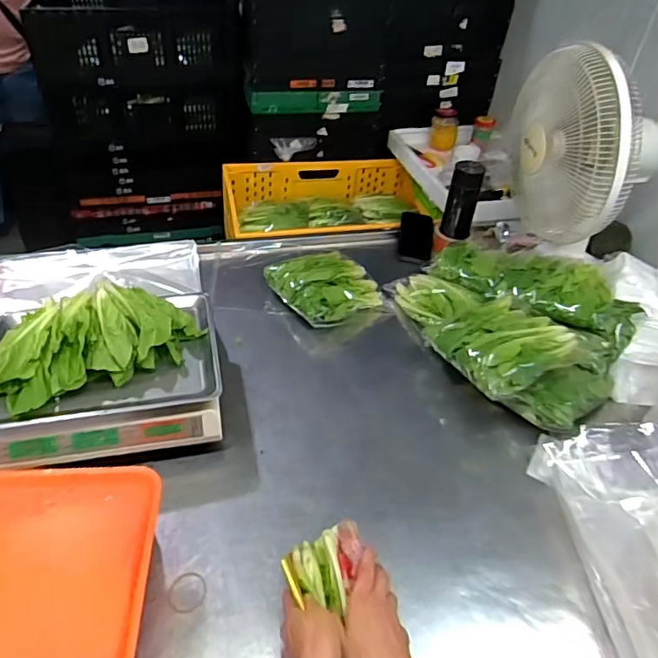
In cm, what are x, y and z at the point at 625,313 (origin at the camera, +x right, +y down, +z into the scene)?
(53.8, -3.7, 99.0)

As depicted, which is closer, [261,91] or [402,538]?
[402,538]

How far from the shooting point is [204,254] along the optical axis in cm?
122.1

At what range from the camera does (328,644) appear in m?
0.54

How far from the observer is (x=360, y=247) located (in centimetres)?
128.8

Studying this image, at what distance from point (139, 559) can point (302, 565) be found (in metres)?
0.18

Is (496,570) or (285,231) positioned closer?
(496,570)

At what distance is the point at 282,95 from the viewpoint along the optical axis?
5.131 ft

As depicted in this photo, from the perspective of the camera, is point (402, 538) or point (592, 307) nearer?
point (402, 538)

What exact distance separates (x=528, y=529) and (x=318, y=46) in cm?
135.5

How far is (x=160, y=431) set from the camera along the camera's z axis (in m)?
0.79

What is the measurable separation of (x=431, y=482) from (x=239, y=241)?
2.390 feet

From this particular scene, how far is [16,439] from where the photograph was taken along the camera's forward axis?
72.9cm

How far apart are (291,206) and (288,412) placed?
84.1 centimetres

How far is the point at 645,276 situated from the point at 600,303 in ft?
0.57

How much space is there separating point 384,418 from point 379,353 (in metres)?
0.17

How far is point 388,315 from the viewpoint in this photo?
1.11 metres

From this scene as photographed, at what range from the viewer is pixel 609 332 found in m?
0.98

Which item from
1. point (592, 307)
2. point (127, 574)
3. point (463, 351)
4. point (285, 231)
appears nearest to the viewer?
point (127, 574)

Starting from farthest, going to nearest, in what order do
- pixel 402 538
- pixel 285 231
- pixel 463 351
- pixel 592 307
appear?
pixel 285 231 → pixel 592 307 → pixel 463 351 → pixel 402 538

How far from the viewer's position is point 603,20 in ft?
4.50

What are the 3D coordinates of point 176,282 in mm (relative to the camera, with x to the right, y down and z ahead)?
(-332, -108, 1143)

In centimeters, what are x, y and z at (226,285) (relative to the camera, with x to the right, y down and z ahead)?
(-22.5, -10.3, 115.2)
